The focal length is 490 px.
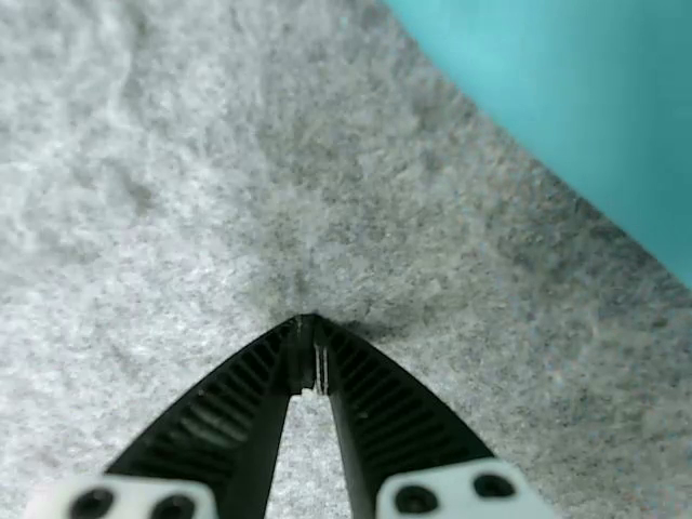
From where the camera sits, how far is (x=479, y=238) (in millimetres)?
124

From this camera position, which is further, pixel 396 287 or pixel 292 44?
pixel 396 287

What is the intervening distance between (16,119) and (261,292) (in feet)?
0.226

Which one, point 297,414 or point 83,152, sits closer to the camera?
point 83,152

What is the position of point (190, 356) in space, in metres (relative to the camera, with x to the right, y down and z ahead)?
(-0.042, 0.031, 0.147)

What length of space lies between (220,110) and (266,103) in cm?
1.0

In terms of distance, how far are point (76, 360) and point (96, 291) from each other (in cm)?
2.9

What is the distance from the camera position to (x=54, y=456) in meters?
0.172

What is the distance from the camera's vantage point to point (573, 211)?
120 millimetres

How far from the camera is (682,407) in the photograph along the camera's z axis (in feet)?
0.450

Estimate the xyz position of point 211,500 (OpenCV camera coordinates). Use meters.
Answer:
(-0.017, 0.035, 0.069)

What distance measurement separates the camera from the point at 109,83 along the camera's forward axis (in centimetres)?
10.4

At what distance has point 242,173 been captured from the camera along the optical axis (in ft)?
0.379

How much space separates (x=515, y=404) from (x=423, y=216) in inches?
2.71

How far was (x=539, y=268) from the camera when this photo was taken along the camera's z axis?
0.419 ft

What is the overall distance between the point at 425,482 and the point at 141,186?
8.9cm

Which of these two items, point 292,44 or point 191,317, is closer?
point 292,44

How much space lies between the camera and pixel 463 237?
0.125 m

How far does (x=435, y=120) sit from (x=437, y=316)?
0.055 m

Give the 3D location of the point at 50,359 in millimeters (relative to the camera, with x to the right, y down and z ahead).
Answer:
(-84, 32, 147)

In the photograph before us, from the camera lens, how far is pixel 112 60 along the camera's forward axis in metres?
0.102
